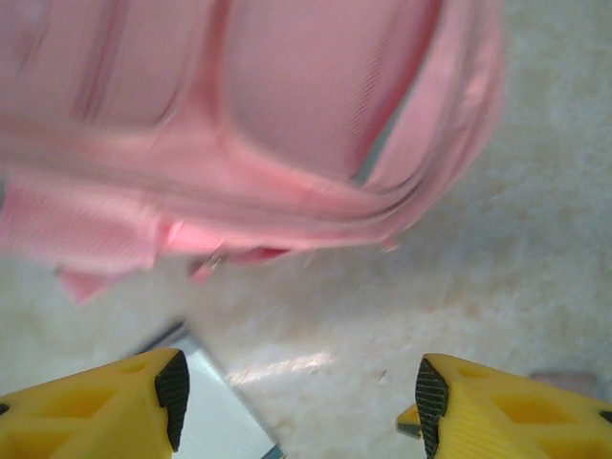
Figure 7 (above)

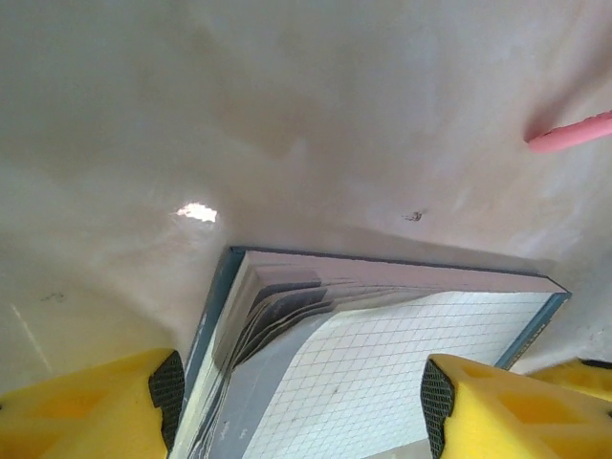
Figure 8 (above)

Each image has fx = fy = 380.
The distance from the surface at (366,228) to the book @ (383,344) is 3.6 centimetres.
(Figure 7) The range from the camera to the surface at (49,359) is 25.4 centimetres.
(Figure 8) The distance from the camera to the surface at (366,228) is 10.2 centimetres.
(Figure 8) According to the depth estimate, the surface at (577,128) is 9.9 centimetres from the camera.
